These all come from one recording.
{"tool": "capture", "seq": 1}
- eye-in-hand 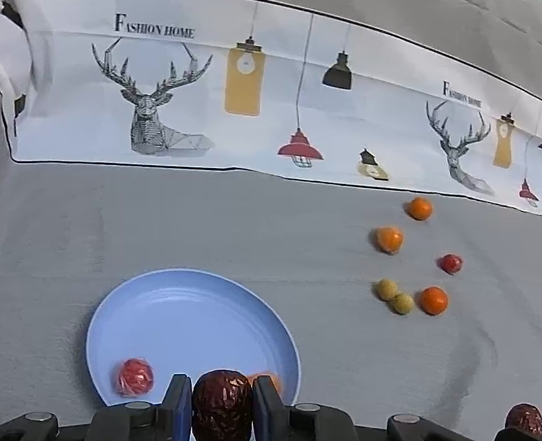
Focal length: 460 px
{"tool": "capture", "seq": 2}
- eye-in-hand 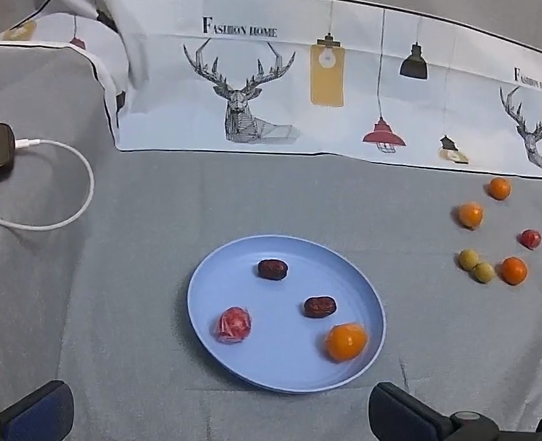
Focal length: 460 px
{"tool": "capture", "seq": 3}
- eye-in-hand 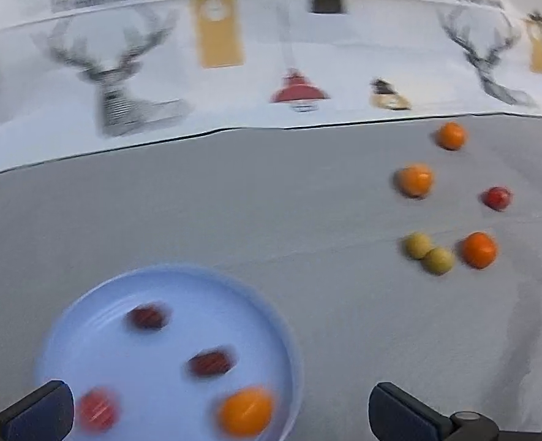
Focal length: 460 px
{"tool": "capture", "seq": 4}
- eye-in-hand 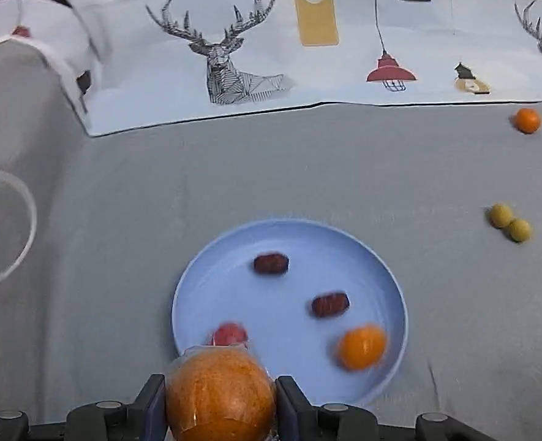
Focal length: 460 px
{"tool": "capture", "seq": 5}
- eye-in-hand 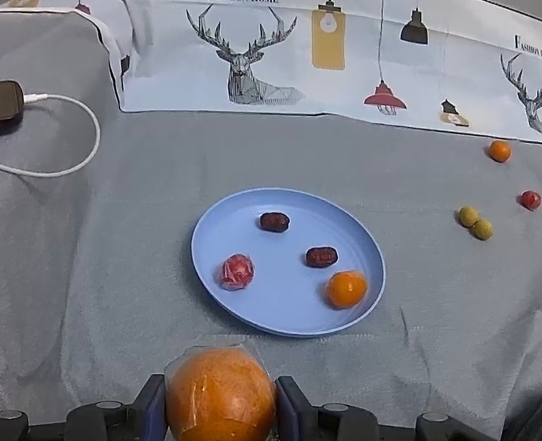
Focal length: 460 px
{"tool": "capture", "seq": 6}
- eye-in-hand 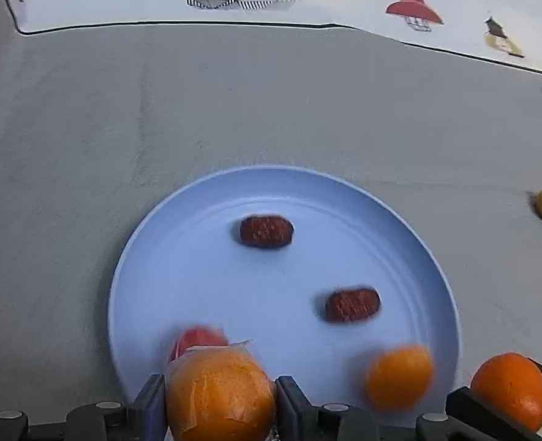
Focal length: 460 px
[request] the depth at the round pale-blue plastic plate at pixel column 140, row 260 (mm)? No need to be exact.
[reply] About 241mm.
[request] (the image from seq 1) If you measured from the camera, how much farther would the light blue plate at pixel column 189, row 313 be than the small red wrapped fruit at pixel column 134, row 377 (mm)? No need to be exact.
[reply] It's 90mm farther away.
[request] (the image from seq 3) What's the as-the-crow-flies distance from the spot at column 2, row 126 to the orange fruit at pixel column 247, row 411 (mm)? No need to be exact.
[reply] I'd say 493mm.
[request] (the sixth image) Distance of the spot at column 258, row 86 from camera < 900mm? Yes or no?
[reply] yes
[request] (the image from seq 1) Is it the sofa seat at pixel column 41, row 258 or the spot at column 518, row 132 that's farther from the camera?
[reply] The spot at column 518, row 132 lies farther out.
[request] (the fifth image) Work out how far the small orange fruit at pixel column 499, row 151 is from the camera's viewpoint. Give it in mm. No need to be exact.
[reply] The camera is 701mm from the small orange fruit at pixel column 499, row 151.
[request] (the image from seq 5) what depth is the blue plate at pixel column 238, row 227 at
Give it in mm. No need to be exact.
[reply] Looks like 495mm.
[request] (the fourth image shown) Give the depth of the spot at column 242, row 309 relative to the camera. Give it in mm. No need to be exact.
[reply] The spot at column 242, row 309 sits about 394mm away.
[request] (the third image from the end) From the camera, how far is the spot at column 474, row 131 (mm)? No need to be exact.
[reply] I'd say 586mm.
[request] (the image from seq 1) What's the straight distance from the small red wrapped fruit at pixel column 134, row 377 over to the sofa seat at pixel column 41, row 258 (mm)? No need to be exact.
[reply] It's about 184mm.
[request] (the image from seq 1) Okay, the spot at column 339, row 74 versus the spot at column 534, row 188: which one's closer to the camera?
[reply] The spot at column 339, row 74, I think.
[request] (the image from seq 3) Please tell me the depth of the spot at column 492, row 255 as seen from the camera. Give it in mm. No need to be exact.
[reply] About 439mm.
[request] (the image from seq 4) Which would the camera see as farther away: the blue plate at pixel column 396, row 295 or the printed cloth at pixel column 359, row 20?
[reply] I'd go with the printed cloth.
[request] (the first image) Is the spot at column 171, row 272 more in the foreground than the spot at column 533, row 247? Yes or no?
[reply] yes
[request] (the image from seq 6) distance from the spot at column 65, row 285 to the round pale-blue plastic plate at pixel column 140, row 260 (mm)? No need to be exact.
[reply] Somewhere around 50mm.
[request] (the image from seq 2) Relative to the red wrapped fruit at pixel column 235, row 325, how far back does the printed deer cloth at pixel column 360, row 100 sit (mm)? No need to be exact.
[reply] Approximately 381mm.
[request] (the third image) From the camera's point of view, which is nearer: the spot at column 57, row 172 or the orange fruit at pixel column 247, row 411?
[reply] I'd say the orange fruit at pixel column 247, row 411.
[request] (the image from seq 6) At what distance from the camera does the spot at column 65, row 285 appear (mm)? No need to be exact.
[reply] It's roughly 242mm from the lens.
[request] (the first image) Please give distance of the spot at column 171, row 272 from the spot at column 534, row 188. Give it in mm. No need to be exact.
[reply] That's roughly 941mm.
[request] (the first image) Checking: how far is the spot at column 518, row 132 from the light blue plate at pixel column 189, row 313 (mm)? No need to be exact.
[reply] They're about 884mm apart.
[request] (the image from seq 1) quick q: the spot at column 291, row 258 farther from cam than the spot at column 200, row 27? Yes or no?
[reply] no
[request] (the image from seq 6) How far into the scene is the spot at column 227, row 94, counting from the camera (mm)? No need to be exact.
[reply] It's about 362mm away.
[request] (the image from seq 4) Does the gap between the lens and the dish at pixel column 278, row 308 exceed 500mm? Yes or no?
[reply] no
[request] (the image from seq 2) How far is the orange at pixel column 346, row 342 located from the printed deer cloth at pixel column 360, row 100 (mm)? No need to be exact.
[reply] That's roughly 507mm.
